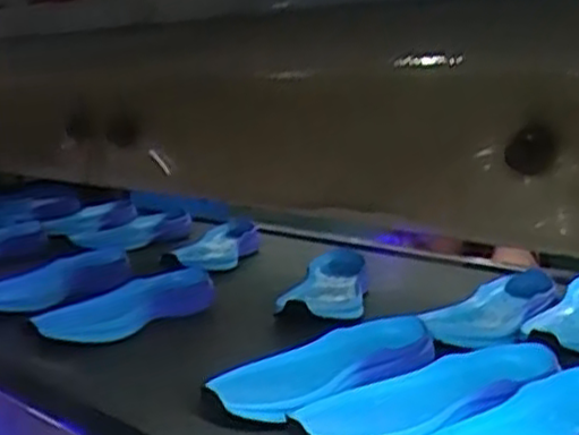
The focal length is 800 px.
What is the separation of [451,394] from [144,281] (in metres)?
0.48

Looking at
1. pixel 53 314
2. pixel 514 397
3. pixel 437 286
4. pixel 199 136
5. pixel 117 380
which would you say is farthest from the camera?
pixel 437 286

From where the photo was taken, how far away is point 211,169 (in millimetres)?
371

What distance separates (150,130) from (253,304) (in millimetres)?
682

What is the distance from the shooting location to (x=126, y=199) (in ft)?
5.70

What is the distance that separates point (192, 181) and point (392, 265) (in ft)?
2.90

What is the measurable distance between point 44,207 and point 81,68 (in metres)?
1.43

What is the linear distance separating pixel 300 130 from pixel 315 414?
1.128ft

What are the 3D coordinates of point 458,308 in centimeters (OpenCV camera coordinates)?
(19.7, 10.6, 94.0)

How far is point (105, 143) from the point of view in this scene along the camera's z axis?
381 mm

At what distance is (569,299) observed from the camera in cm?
96.4

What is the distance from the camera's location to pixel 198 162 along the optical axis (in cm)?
36.8

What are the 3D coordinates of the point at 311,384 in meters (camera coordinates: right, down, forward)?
(0.019, 0.146, 0.701)

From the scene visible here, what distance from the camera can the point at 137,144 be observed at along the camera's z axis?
377mm

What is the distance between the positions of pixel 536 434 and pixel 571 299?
1.296ft

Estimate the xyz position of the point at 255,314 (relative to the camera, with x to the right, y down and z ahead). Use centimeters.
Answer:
(-4.3, 12.1, 100.6)

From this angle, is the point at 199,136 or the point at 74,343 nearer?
the point at 199,136

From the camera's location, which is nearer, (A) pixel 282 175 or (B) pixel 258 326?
(A) pixel 282 175

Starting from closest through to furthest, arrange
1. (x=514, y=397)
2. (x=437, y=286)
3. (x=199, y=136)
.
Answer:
(x=199, y=136) < (x=514, y=397) < (x=437, y=286)

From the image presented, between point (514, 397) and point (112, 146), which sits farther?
point (514, 397)

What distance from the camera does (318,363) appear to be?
2.440 feet

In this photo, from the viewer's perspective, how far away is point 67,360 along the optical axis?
85.2 cm

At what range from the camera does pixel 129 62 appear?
376mm
